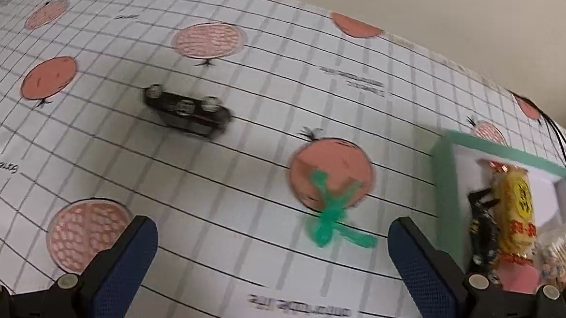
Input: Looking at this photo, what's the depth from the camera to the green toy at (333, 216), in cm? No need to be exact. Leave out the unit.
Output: 19
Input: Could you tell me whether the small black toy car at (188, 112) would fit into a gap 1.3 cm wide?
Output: No
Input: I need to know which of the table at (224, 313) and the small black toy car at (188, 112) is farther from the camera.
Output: small black toy car
